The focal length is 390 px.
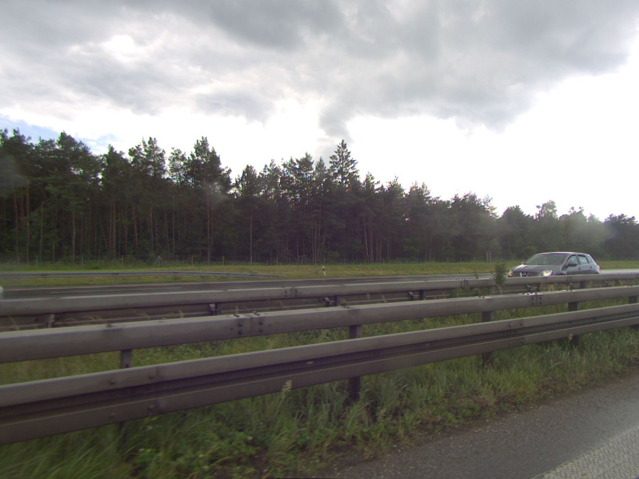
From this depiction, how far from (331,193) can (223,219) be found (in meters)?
17.1

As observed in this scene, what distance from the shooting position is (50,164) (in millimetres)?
44669

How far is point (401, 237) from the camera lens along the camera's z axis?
6714 cm

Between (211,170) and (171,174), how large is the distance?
5.64 meters

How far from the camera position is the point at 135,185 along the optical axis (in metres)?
42.7

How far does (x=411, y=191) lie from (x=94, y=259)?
167ft

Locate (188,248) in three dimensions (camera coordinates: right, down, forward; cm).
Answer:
(-1607, 112, 4761)

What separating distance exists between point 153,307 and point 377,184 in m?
58.6

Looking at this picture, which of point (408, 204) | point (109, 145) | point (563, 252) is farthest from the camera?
point (408, 204)

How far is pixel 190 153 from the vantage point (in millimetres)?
47357

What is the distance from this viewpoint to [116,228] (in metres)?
45.6

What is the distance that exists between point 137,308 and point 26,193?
42782mm

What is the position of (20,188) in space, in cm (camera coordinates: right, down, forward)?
(-2826, -467, 3614)

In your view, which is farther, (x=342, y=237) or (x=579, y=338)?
(x=342, y=237)

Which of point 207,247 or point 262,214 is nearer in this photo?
point 207,247

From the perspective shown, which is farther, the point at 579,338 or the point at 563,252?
the point at 563,252

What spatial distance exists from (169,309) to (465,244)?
265ft

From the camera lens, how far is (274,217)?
51.9m

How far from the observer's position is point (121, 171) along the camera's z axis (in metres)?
41.3

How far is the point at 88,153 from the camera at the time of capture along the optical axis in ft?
135

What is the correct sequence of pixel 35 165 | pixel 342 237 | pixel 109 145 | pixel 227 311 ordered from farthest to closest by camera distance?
pixel 342 237 → pixel 35 165 → pixel 109 145 → pixel 227 311

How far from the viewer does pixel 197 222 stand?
158 ft

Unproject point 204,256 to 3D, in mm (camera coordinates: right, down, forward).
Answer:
(-14548, 2021, 49209)
